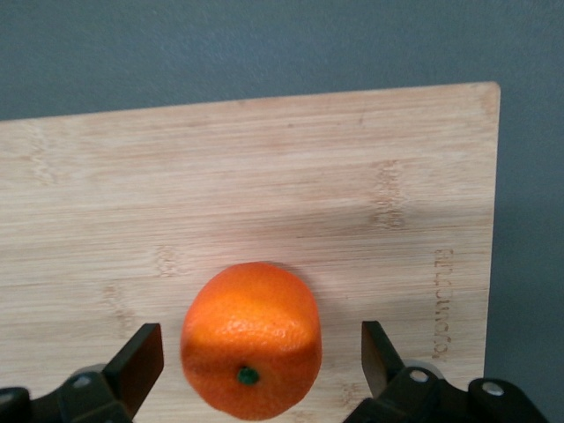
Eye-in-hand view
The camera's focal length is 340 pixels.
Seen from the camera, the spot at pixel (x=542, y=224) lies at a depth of 19.3 cm.
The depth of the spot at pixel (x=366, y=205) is 18.0 cm.
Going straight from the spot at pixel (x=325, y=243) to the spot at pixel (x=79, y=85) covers 15.8 cm.
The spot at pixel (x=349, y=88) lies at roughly 18.0 cm from the camera.
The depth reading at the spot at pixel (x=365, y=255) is 18.6 cm.
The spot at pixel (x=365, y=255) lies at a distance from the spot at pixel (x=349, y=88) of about 8.9 cm.
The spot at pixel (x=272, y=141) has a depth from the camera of 17.5 cm.
